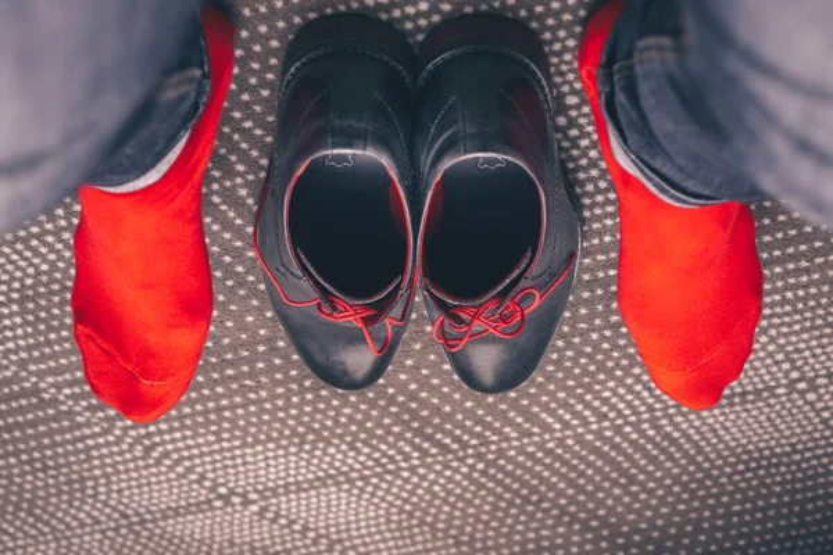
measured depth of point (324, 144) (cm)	60.3
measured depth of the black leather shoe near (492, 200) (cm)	65.6
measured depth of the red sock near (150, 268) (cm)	69.2
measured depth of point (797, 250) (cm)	74.5
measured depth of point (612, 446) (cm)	83.7
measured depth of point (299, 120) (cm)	62.6
